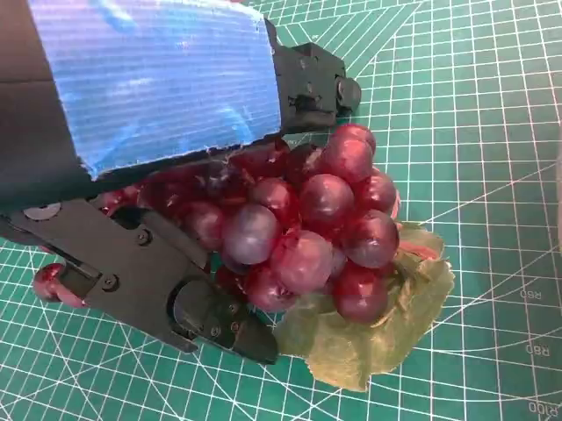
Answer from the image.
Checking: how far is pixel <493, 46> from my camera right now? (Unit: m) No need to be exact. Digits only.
0.17
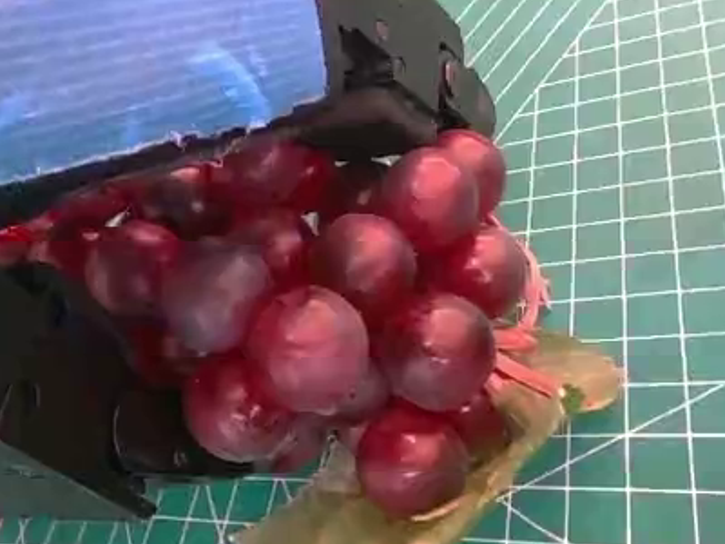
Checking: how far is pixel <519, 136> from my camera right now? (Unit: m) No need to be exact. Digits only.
0.17
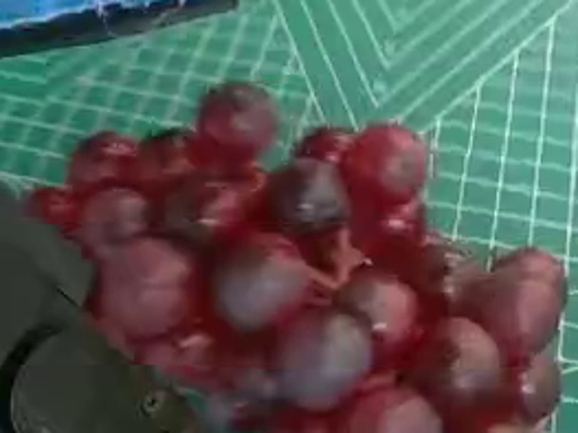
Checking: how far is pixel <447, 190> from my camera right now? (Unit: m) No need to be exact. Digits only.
0.23
